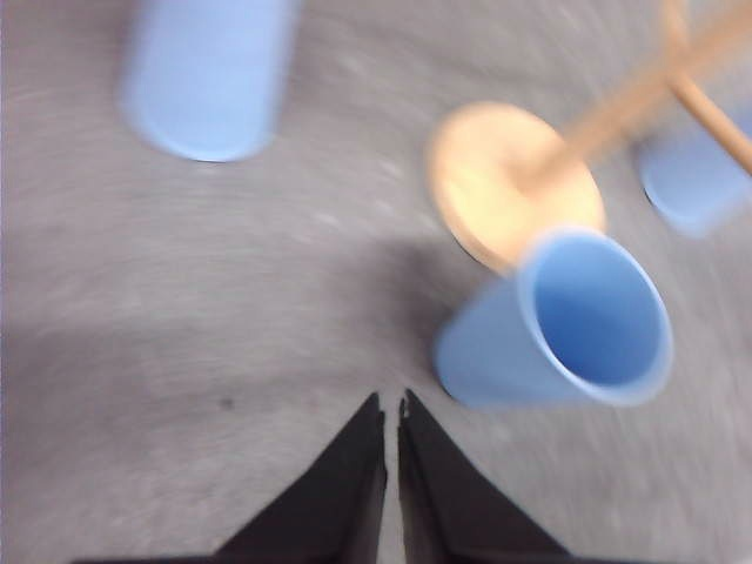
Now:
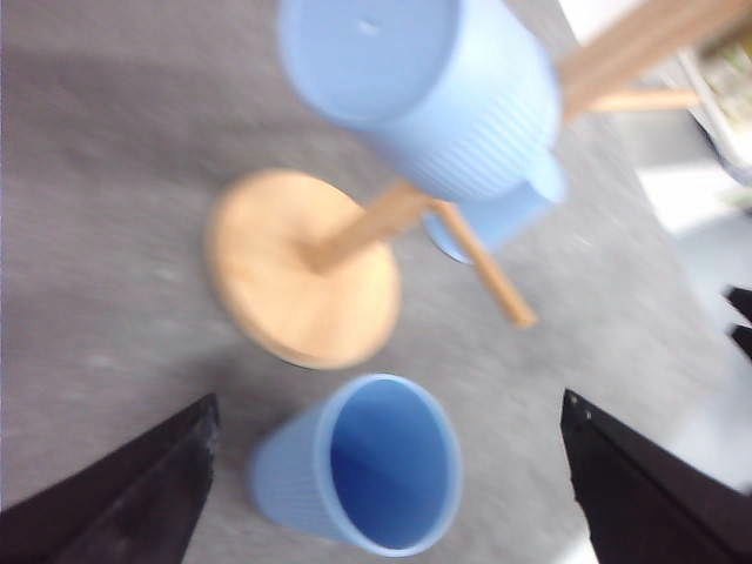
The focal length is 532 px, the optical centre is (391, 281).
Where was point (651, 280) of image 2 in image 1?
out of view
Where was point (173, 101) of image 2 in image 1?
[416, 40]
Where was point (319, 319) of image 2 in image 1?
[520, 234]
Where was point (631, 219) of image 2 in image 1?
out of view
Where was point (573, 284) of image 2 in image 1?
out of view
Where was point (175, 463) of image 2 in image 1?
on the gripper
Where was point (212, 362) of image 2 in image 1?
[416, 246]
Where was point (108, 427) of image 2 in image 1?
[327, 268]
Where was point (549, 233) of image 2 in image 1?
out of view
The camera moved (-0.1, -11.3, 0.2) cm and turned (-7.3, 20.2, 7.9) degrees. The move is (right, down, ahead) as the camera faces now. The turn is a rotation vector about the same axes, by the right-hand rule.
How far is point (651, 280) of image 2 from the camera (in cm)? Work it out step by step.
In image 1: out of view, so can't triangulate
Estimated depth: about 76.6 cm
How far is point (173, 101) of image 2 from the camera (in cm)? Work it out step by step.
In image 1: (416, 40)
Lens distortion: small
Without the rotation = (416, 40) rotated by (7.3, -20.2, -7.9) degrees = (174, -53)
Parallax in y = -53 - 101 = -154 px
Pixels from centre = -53 - 281 = -334 px
Depth = (focal length * move down - pixels from centre * move ahead) / parallax = (532 * (-11.3) - (-334) * 0.2) / (-154) = (-6011.6 - (-66.8)) / (-154) = -5944.8 / (-154) = 38.6 cm
